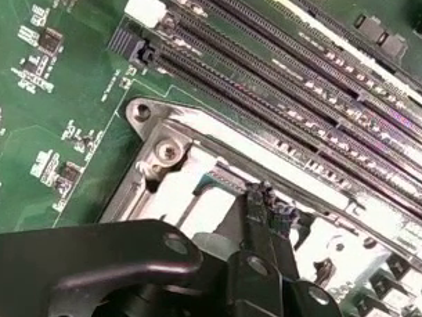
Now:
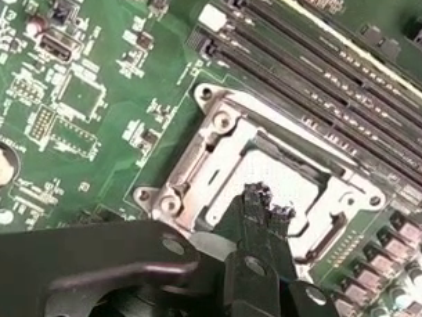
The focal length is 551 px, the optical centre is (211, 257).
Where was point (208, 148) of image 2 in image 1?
[149, 186]
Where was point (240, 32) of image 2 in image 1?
[186, 27]
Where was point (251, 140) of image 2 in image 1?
[207, 174]
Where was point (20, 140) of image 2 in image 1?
out of view
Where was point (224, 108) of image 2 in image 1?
[169, 133]
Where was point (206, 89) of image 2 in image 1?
[143, 106]
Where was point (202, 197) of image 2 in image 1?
hidden
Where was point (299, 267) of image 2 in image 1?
out of view
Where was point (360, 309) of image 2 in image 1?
out of view
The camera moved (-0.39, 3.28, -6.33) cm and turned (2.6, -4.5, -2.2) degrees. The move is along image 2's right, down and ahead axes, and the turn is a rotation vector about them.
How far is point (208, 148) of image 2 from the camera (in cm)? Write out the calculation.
Match in image 1: (149, 186)
Lens distortion: small
Without the rotation = (149, 186) rotated by (-2.6, 4.5, 2.2) degrees = (195, 210)
Disparity in y = 210 - 148 = 62 px
Pixels from centre = 210 - 257 = -47 px
Depth = (focal length * move down - pixels from centre * move ahead) / disparity = (551 * 3.28 - (-47) * (-6.33)) / 62 = (1807.28 - 297.51) / 62 = 1509.77 / 62 = 24.4 cm
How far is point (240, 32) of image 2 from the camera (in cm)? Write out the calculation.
Match in image 1: (186, 27)
Lens distortion: small
Without the rotation = (186, 27) rotated by (-2.6, 4.5, 2.2) degrees = (238, 56)
Disparity in y = 56 - 32 = 24 px
Pixels from centre = 56 - 257 = -201 px
Depth = (focal length * move down - pixels from centre * move ahead) / disparity = (551 * 3.28 - (-201) * (-6.33)) / 24 = (1807.28 - 1272.33) / 24 = 534.95 / 24 = 22.3 cm
